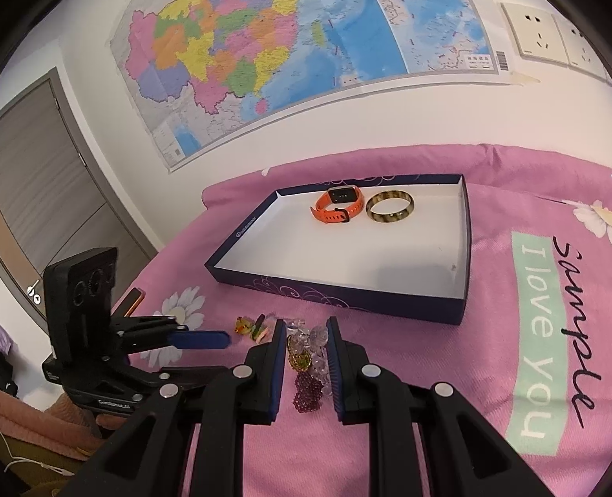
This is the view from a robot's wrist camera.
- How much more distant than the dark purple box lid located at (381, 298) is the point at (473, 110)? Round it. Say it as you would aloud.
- Seven centimetres.
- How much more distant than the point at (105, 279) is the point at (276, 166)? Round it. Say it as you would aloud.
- Thirty-four centimetres.
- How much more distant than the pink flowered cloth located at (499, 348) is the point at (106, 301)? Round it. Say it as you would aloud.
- Four centimetres.
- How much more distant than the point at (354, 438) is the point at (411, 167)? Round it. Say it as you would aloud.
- Twenty-two centimetres.
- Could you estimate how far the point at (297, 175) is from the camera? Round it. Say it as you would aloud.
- Forty-six centimetres.
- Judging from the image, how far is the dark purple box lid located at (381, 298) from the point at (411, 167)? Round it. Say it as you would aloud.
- Twenty-five centimetres.
